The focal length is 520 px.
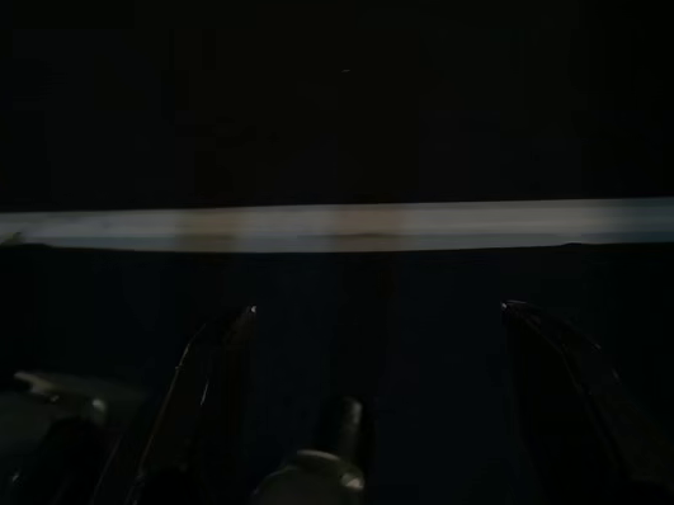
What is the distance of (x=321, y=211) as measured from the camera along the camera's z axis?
65.8cm

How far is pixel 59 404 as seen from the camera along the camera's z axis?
0.374 meters

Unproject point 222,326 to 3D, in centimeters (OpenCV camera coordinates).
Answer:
(-2.1, 1.3, 9.1)

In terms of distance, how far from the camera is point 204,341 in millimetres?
86

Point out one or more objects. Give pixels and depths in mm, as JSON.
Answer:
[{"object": "pale strip", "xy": [338, 226], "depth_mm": 653}]

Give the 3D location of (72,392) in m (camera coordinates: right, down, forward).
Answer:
(-0.205, 0.109, 0.392)

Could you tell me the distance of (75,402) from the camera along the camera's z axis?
0.382 metres

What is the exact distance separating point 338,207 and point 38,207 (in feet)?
1.398

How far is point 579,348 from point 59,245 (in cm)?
74.9

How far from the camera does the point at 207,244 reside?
66.7 centimetres

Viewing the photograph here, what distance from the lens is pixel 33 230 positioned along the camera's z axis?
2.317ft

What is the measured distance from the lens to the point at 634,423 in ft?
0.224

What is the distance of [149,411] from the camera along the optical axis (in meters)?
0.073
